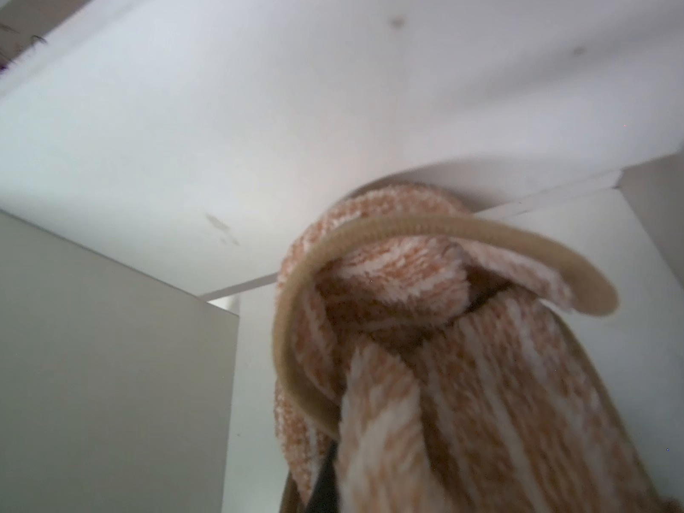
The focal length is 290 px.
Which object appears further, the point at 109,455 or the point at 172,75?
the point at 109,455

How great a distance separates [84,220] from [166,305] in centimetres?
4.3

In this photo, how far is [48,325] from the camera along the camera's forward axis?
8.9 centimetres

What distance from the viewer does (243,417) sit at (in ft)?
0.45

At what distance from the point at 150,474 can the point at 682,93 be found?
18.1 cm

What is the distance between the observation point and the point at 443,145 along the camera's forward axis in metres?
0.06

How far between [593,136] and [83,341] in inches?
6.01

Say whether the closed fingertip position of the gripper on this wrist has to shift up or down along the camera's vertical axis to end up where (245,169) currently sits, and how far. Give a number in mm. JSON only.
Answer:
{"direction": "up", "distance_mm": 69}

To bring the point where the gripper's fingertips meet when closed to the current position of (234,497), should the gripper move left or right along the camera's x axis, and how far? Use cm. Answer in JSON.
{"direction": "left", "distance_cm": 5.1}

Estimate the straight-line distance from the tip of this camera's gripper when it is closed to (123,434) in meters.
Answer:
0.08

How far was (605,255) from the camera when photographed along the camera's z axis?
0.286ft

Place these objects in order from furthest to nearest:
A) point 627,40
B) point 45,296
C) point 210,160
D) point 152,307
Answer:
point 152,307, point 45,296, point 210,160, point 627,40

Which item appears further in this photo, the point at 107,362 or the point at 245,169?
the point at 107,362

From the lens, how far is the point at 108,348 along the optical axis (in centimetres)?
10.2

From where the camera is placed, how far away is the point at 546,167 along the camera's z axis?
72mm

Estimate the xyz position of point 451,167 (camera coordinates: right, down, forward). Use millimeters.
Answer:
(27, -20, 69)

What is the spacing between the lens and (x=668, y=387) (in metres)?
0.08

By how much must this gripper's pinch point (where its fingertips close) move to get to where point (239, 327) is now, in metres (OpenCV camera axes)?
(-0.059, -0.016, 0.060)

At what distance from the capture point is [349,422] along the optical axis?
65mm

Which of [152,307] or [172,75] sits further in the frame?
[152,307]

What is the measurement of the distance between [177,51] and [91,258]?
0.263 ft

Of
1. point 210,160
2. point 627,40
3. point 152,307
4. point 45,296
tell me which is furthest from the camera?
point 152,307

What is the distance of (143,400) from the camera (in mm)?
110

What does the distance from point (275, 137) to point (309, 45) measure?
0.74 inches

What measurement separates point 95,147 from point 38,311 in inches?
2.16

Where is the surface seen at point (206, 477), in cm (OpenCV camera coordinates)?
(-5.7, 8.7, 12.5)

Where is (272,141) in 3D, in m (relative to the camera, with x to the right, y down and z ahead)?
(-0.014, -0.023, 0.061)
